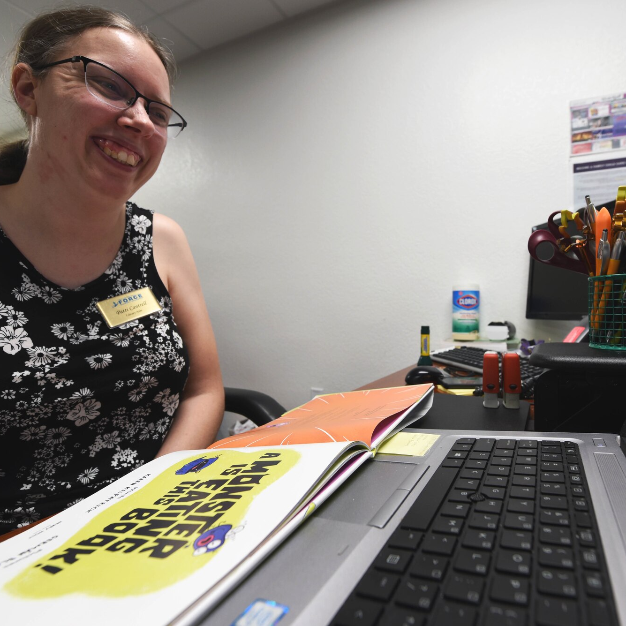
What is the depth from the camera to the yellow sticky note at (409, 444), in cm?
46.4
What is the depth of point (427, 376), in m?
0.864
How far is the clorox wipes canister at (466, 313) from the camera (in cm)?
148.8
